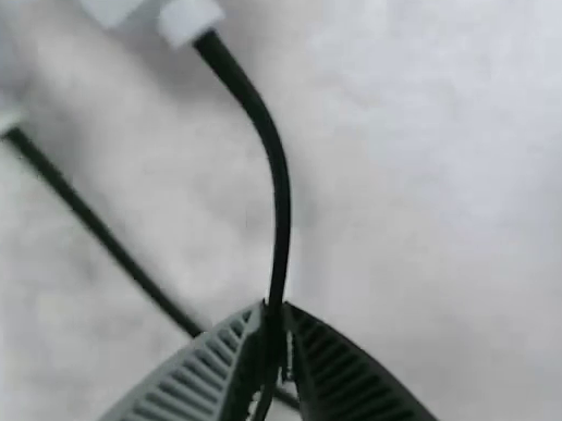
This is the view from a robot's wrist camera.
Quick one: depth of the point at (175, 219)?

11.9 cm

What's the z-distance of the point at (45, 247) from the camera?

12.3 cm

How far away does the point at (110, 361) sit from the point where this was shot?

13.8 cm

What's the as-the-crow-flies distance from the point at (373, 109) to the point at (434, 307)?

5.5 cm

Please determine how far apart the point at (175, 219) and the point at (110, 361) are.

4.9 cm

